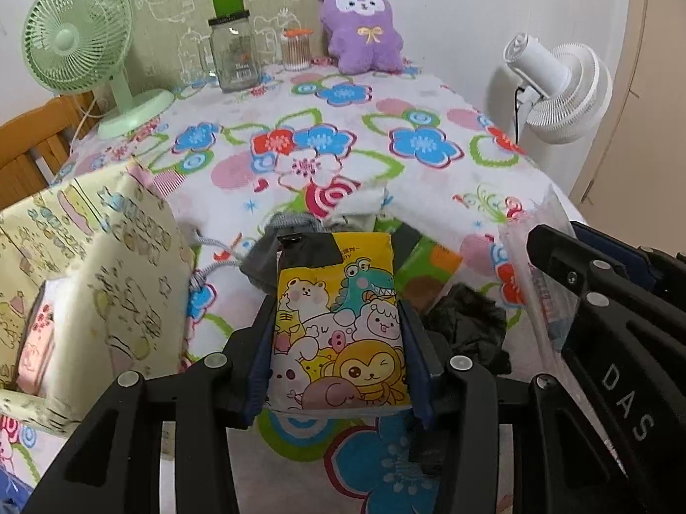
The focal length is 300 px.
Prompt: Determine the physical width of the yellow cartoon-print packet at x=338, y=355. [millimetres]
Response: 43

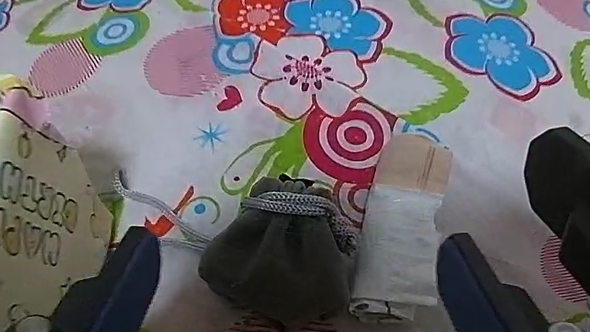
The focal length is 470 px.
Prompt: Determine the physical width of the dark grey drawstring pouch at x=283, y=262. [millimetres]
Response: 50

